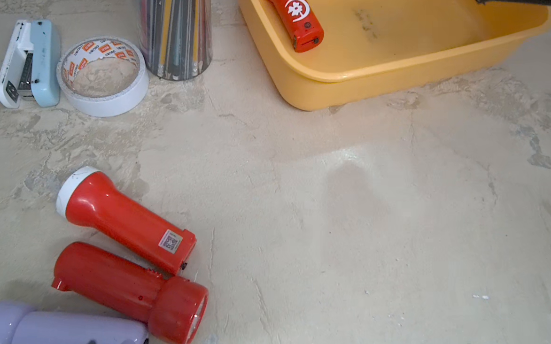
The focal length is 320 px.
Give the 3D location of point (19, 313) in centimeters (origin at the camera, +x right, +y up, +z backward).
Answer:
(-18.5, -9.6, -21.1)

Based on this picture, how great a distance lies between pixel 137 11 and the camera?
1.031 ft

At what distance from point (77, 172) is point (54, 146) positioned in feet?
0.278

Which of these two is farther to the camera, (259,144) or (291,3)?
(291,3)

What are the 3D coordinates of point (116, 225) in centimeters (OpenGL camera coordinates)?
(-13.4, -4.3, -25.5)

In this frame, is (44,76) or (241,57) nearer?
(44,76)

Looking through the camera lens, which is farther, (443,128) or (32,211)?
(443,128)

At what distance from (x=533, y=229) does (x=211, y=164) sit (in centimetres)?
34.6

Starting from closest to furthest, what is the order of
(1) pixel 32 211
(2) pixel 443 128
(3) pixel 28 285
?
(3) pixel 28 285, (1) pixel 32 211, (2) pixel 443 128

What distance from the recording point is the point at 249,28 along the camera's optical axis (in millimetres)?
398

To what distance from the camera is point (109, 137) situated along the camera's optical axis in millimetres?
324

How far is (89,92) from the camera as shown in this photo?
1.137 ft

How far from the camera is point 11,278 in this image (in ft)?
0.822

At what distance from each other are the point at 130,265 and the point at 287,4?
13.32 inches

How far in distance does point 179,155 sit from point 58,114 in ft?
0.454

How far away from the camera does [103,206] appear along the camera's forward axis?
10.03 inches

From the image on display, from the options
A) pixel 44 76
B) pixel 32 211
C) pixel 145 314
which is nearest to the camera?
pixel 145 314

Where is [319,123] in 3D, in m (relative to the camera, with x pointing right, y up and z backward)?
(0.049, 0.052, -0.372)

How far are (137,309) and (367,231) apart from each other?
0.219 m

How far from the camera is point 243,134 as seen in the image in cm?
35.0

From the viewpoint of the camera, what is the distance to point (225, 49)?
0.404 metres

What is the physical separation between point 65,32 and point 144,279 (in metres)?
0.320

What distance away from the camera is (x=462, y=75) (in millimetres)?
441
